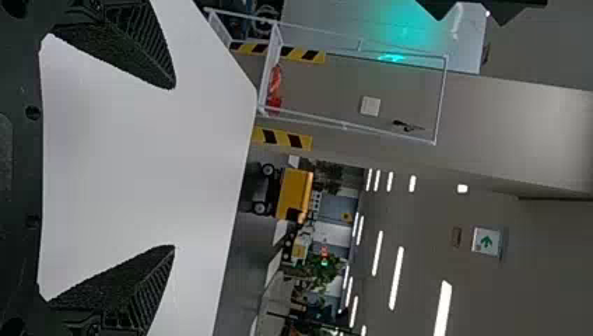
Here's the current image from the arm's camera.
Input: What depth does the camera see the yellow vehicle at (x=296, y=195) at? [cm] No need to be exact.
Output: 418 cm
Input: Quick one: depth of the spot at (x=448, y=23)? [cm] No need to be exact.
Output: 220 cm
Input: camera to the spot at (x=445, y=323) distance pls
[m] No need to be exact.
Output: 3.68 m
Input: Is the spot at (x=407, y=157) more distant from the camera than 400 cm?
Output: No
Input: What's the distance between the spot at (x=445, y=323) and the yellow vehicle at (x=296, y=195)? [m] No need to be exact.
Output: 2.45 m
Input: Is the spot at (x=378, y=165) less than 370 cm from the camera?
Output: Yes
